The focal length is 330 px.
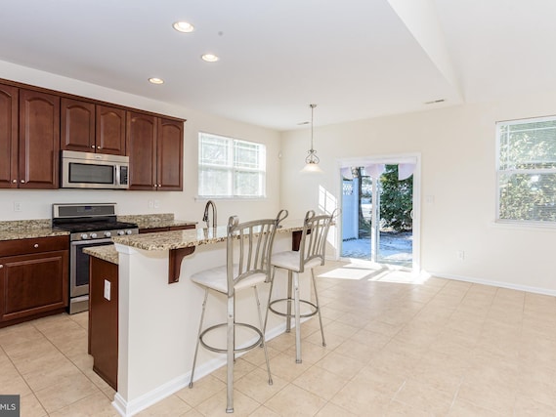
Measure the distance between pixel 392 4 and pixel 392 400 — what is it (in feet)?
8.71

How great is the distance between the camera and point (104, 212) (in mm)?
3999

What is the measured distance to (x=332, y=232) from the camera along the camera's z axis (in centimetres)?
631

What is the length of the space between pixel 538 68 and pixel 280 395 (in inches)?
181

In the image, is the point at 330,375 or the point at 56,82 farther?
the point at 56,82

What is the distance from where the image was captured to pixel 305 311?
3.31 meters

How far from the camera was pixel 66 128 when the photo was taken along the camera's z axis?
11.2 ft

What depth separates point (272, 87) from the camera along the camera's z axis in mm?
4004

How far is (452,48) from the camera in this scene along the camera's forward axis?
3.84 meters

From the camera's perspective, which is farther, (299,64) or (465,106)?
(465,106)

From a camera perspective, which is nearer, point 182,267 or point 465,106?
point 182,267

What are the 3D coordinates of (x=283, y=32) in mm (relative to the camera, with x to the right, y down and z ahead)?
(44, -1426, 2653)

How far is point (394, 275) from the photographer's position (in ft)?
17.2

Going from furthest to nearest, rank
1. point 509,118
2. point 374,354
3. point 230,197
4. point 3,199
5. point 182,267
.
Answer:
point 230,197 > point 509,118 > point 3,199 > point 374,354 > point 182,267

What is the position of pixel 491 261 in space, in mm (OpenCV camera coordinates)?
(3038, 755, 4803)

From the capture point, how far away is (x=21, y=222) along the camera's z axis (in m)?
3.37

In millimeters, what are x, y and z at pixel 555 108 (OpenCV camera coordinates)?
(3552, -1279, 4343)

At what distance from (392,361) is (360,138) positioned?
4187 millimetres

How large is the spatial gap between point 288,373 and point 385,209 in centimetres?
409

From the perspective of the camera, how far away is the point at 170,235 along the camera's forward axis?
2065mm

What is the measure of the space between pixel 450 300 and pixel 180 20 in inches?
164

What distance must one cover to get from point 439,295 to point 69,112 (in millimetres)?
4890

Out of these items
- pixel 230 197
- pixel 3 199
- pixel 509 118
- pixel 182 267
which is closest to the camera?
pixel 182 267
